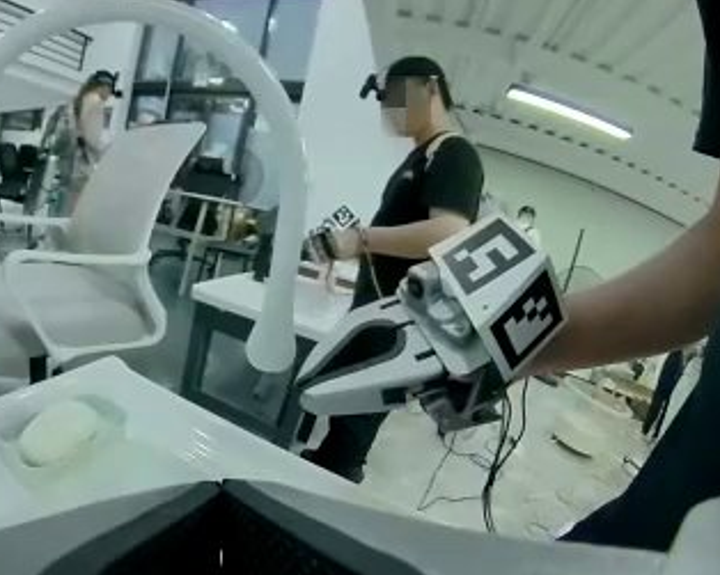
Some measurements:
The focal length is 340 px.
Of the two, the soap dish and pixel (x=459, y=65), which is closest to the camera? The soap dish
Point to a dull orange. This photo doesn't show any dull orange.
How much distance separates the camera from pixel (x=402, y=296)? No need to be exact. 29 cm
